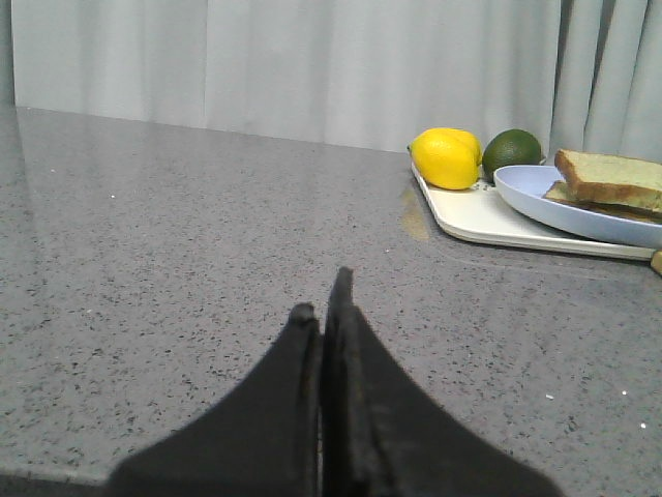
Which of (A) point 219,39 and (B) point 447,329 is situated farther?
(A) point 219,39

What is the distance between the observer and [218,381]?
24.4cm

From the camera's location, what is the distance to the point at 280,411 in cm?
6.9

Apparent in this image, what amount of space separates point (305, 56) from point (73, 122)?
343 mm

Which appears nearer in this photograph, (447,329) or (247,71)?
(447,329)

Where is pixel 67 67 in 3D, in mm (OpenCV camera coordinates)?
(-391, -233, 758)

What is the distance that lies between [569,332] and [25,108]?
0.815 meters

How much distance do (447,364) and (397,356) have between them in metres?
0.027

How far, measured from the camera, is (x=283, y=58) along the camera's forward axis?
74.0 cm

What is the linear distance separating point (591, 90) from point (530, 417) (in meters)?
0.653

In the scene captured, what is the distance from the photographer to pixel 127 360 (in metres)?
0.252

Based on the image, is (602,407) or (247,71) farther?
(247,71)

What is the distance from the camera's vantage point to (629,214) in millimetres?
471

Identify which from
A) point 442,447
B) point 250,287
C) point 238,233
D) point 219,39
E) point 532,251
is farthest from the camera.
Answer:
point 219,39

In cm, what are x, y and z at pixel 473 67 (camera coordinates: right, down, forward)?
(20.5, -22.8, 73.8)

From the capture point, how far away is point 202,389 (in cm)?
23.8

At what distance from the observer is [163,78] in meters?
0.755

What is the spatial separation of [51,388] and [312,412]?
200 millimetres

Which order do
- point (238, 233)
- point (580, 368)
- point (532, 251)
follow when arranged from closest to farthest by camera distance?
point (580, 368), point (238, 233), point (532, 251)

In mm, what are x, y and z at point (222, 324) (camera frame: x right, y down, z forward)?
(-62, 56, 290)

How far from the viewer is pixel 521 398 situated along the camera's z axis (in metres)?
0.257

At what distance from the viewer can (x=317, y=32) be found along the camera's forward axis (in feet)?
2.386

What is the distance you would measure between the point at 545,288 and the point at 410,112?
44.8 cm
